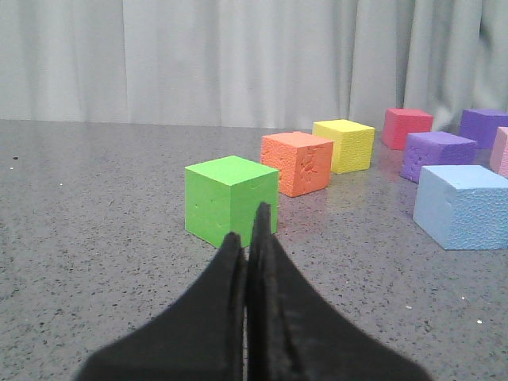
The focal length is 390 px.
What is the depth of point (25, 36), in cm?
73.5
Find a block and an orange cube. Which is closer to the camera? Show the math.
Block: pixel (226, 188), depth ≈ 30.9 cm
Orange cube: pixel (300, 155), depth ≈ 43.2 cm
Comparison: 30.9 < 43.2
Answer: block
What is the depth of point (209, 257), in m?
0.319
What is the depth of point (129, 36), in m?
0.733
